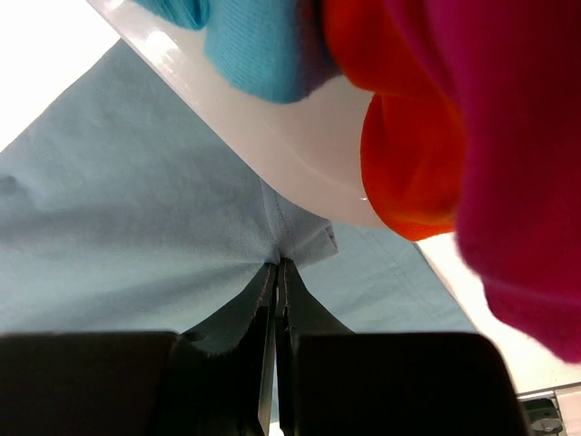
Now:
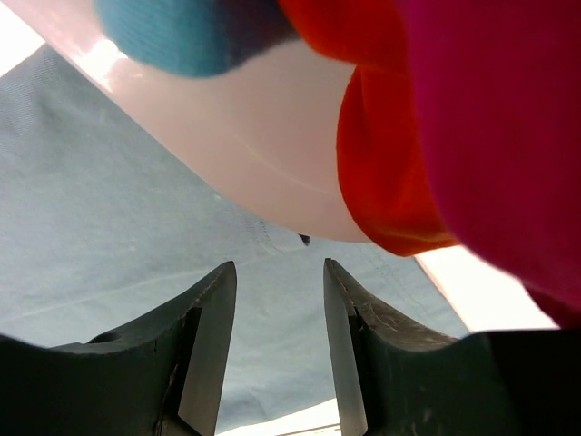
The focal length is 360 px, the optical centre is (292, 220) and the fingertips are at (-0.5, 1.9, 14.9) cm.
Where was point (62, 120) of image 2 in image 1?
[116, 119]
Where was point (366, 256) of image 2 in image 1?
[380, 258]
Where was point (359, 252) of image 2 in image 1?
[374, 253]
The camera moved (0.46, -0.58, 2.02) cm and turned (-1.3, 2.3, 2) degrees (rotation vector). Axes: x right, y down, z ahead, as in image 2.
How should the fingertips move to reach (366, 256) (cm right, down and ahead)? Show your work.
Match in image 1: (380, 258)
Lens distortion: small
With the camera's turn undone = (380, 258) rotated by (1.3, -2.3, -2) degrees = (366, 247)
Parallax in y = 247 - 256 = -9 px, too small to triangulate
Estimated depth ~ 22.6 cm
Right of the camera = (x - centre x) * depth / focal length = (366 - 292) * 22.6 / 360 = 4.6 cm
Down from the camera = (y - centre y) * depth / focal length = (256 - 220) * 22.6 / 360 = 2.3 cm
Offset = (right, down, depth) - fingertips = (4.6, 2.3, 22.6) - (-0.5, 1.9, 14.9) = (5.1, 0.4, 7.7) cm
Between the fingers? no
